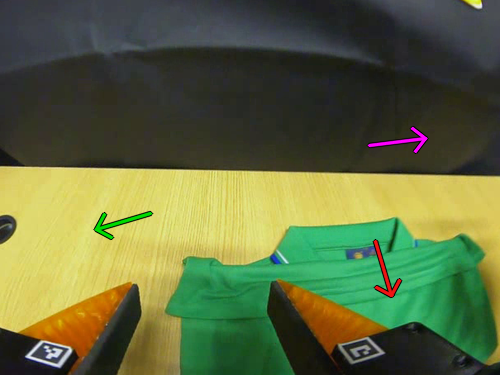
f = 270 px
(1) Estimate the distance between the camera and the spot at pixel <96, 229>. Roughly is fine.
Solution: 256mm.
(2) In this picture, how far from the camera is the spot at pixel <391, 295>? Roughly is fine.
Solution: 214mm.
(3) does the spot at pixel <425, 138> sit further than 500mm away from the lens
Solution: No.
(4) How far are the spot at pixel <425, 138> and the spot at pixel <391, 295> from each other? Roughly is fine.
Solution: 262mm.
